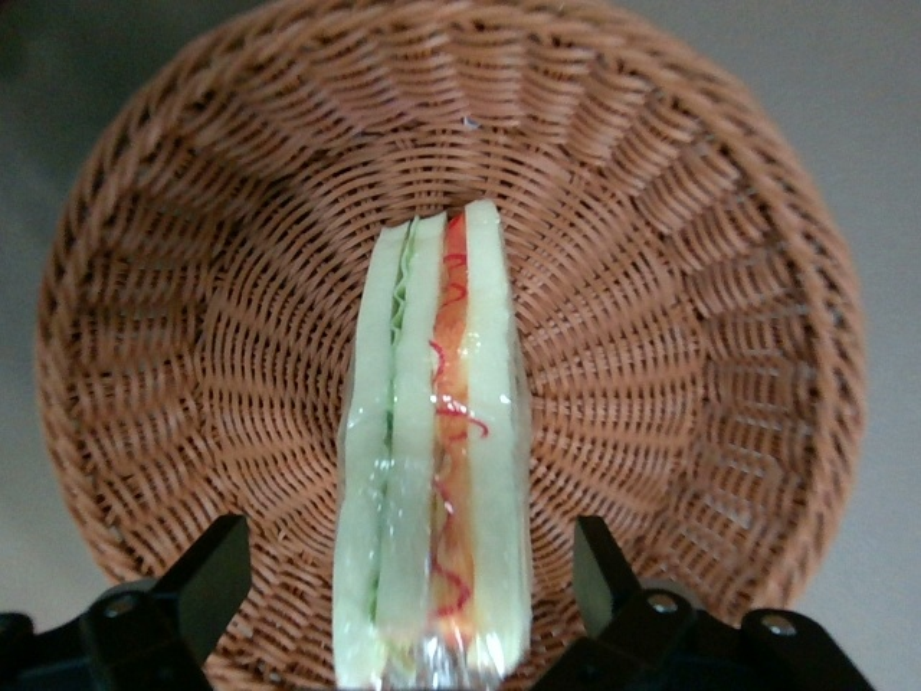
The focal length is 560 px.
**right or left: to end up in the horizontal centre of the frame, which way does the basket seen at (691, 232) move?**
left

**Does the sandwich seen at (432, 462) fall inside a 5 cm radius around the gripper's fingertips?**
Yes.

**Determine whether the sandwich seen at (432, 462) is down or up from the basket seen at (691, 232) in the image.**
down

